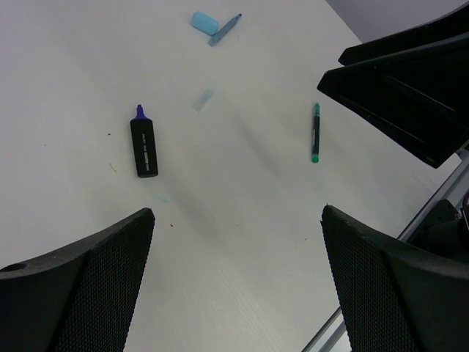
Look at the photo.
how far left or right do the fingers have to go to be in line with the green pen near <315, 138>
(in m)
Right by 0.125 m
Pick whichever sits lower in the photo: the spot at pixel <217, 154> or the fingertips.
The fingertips
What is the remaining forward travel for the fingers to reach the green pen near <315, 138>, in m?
About 0.258 m
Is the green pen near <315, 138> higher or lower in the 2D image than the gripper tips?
Higher
